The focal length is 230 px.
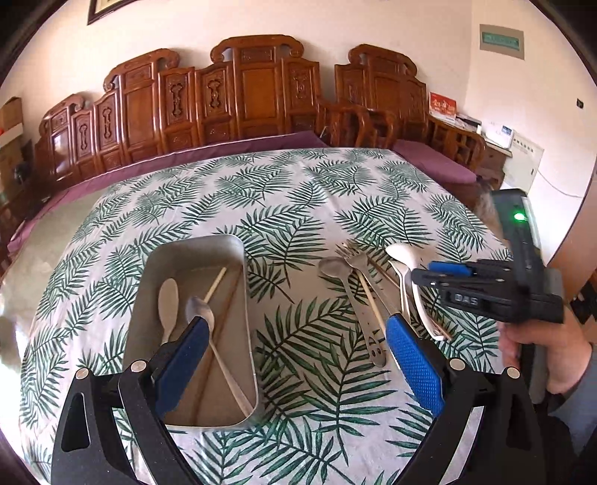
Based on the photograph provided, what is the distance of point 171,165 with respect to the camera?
2.916 ft

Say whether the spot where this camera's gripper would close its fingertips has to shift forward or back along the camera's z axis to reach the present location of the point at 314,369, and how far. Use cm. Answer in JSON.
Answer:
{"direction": "forward", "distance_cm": 7.3}

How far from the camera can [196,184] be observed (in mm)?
479

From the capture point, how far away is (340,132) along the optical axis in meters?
0.91

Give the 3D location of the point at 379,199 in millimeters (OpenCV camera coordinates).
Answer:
(166, -113, 441)

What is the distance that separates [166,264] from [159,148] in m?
1.16

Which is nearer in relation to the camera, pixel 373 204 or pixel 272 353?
pixel 272 353

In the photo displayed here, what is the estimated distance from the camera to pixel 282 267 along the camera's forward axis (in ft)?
0.98

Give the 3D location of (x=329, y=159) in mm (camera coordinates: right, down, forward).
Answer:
(85, -258, 589)

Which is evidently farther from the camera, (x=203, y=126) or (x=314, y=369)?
(x=203, y=126)

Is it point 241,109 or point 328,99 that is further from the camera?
point 328,99

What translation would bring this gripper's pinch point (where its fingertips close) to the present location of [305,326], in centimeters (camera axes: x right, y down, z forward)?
(0.8, 4.3, 10.9)

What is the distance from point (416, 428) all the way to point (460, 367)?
0.16m

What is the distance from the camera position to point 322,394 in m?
0.18

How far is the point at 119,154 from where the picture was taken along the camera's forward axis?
0.96 meters

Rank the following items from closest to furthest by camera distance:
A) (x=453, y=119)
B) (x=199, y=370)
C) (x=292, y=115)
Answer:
(x=199, y=370), (x=292, y=115), (x=453, y=119)

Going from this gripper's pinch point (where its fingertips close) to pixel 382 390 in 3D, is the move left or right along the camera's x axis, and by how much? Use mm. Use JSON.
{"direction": "right", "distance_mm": 82}

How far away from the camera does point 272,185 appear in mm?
466

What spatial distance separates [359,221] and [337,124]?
2.491 feet

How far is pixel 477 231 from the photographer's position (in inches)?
14.99

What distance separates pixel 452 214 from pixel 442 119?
4.579 feet

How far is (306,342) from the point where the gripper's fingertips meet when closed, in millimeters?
110

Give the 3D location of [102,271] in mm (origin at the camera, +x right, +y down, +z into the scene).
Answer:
(-327, 29, 280)

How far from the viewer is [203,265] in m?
0.28

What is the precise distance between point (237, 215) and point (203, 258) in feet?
0.44

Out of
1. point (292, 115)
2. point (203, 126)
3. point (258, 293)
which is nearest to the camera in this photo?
point (258, 293)

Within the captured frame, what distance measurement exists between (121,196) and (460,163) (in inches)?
63.98
